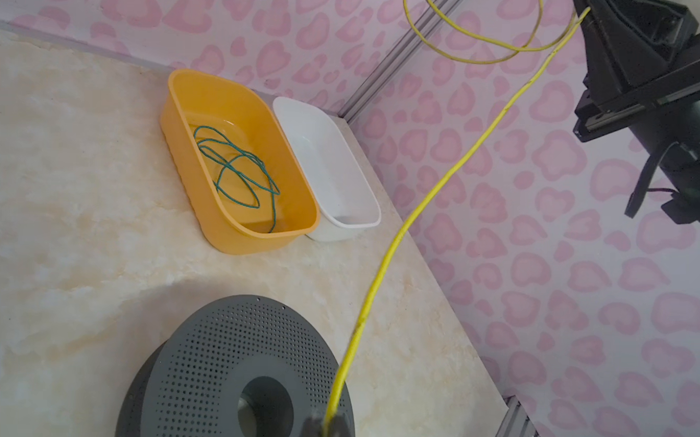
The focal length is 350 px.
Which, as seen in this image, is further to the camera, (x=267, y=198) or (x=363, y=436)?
(x=267, y=198)

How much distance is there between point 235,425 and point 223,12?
21.23 inches

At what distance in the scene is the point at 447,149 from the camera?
825 millimetres

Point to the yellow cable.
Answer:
(446,179)

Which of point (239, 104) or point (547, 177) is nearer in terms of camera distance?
point (239, 104)

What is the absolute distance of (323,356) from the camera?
358 mm

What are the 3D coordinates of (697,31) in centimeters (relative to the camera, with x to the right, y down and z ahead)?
(26.8, -13.5, 30.3)

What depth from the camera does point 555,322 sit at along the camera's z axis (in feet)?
2.385

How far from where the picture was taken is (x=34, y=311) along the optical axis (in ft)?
0.853

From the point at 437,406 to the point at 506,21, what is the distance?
693 millimetres

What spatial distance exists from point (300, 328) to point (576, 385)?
25.20 inches

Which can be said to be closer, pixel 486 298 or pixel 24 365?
pixel 24 365

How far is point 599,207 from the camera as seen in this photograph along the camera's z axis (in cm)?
68.2

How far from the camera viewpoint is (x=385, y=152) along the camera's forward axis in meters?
0.909

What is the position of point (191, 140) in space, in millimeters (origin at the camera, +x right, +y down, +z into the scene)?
(-181, -82, 389)

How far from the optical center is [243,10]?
55.7 centimetres

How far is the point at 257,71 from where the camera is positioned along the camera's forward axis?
0.672 meters

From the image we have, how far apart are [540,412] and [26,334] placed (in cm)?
86.8
